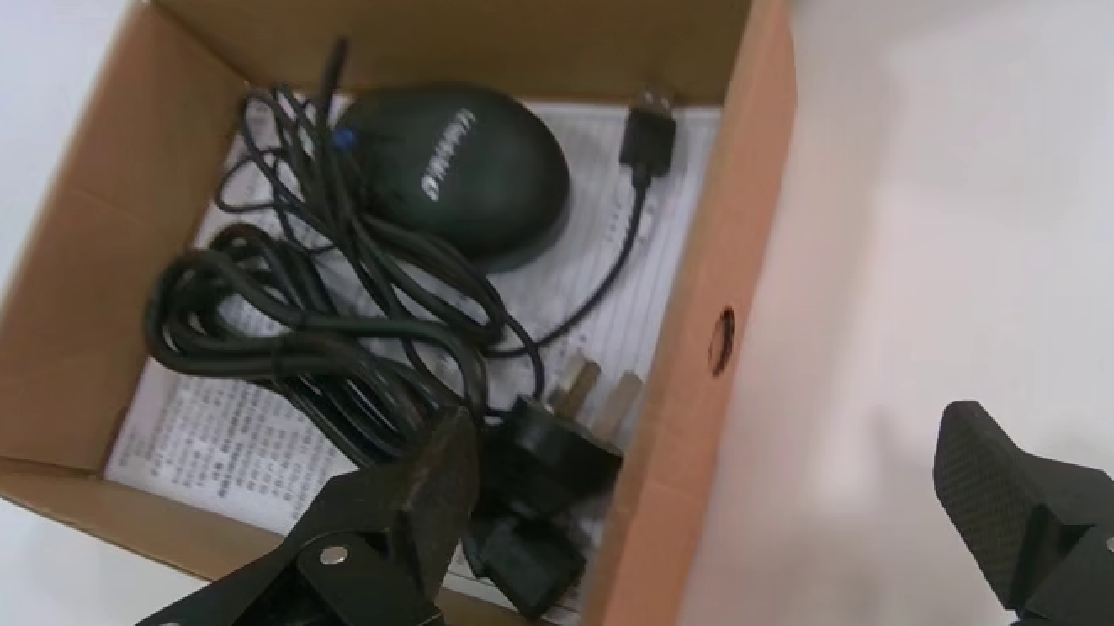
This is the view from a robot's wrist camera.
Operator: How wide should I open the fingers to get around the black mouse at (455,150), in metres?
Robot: ~0.051 m
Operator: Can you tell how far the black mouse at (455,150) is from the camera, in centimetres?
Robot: ~22.7 cm
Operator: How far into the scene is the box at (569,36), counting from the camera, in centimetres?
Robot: ~22.9 cm
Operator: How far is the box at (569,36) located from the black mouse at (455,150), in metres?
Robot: ~0.051 m
